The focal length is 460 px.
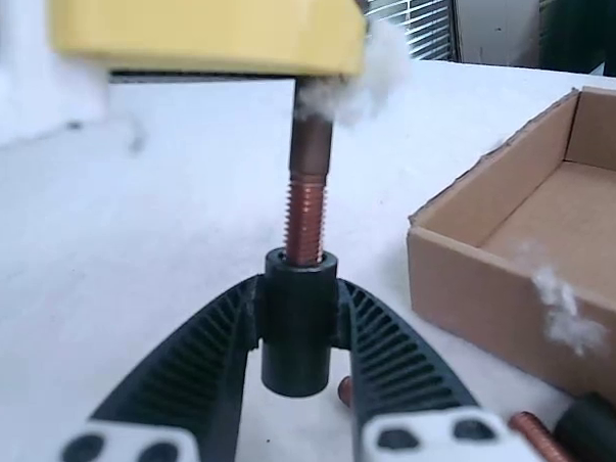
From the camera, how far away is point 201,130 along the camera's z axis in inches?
15.35

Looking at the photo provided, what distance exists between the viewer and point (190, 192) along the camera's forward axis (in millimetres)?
297

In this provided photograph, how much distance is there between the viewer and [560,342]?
126 mm

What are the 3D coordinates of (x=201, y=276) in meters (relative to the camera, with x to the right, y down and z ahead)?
(-0.051, 0.022, 0.222)

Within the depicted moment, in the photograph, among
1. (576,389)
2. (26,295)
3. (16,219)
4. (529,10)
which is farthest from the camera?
(529,10)

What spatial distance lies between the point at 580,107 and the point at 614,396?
155mm

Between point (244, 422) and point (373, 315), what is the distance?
7.4 cm

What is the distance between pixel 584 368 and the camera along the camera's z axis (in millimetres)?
124

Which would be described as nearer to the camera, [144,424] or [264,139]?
[144,424]

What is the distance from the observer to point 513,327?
13.6 centimetres

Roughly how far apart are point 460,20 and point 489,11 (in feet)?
0.378

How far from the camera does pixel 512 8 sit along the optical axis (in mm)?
1025

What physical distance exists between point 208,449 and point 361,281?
0.135 metres

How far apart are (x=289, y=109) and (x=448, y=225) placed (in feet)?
0.858

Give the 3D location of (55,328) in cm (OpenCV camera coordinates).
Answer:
(-11.0, 4.3, 20.5)

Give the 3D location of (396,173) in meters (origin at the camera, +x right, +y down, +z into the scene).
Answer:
(0.055, -0.035, 0.281)

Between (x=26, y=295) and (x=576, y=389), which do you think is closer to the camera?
(x=576, y=389)

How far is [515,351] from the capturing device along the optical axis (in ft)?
0.465

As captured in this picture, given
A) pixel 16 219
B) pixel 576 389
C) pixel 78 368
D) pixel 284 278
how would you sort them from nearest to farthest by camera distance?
pixel 284 278 → pixel 576 389 → pixel 78 368 → pixel 16 219

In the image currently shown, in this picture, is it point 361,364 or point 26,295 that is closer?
point 361,364

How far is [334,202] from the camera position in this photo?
0.859ft

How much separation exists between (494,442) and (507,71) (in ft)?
1.339

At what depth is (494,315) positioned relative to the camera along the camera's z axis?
13.9 cm
